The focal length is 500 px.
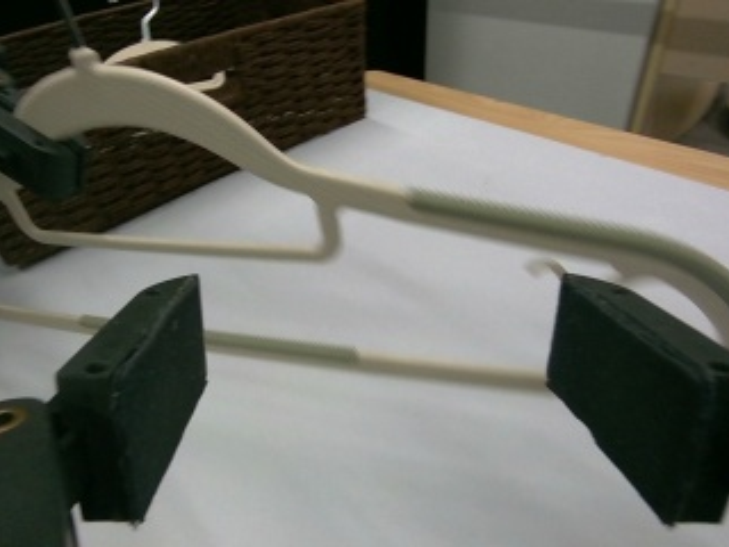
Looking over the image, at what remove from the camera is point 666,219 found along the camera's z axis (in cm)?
35.6

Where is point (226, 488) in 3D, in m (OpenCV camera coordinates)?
(-0.064, 0.100, 0.225)

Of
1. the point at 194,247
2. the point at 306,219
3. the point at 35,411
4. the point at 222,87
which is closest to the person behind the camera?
the point at 35,411

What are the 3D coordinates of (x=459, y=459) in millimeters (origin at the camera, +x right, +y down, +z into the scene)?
(43, 85, 230)

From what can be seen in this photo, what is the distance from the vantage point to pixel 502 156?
450mm

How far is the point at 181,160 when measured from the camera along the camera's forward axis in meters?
0.422

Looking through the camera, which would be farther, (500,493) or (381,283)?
(381,283)

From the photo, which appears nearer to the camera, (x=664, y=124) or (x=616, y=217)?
(x=616, y=217)

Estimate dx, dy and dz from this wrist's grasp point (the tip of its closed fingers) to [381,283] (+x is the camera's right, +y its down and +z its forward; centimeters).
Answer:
(0.9, 0.0, 21.6)

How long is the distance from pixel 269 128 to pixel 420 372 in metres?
0.303

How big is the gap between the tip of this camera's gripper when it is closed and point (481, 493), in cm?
14.6

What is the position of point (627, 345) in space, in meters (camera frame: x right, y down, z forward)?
(0.042, 0.011, 0.081)

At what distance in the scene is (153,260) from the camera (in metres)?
0.369

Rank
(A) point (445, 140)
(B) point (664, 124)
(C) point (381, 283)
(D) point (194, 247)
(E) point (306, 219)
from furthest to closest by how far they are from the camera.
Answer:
(B) point (664, 124) > (A) point (445, 140) > (E) point (306, 219) > (D) point (194, 247) > (C) point (381, 283)

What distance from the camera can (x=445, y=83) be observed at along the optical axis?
1783mm

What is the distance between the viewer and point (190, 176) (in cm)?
43.4

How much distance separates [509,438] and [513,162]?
10.77 inches

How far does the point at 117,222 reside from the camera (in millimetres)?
405

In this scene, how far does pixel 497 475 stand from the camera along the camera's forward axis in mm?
223

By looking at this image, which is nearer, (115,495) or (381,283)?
(115,495)

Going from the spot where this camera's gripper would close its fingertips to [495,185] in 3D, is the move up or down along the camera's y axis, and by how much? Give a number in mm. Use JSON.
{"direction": "up", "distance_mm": 78}

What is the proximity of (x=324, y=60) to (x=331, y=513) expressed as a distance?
408mm

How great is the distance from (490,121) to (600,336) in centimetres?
50.0

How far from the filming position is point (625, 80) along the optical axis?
4.481 ft

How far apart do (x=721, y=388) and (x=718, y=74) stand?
152.8 centimetres

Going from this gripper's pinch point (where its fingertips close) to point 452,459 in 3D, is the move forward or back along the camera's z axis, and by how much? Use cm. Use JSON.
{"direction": "forward", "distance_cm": 11.8}

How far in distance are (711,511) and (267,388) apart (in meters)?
0.223
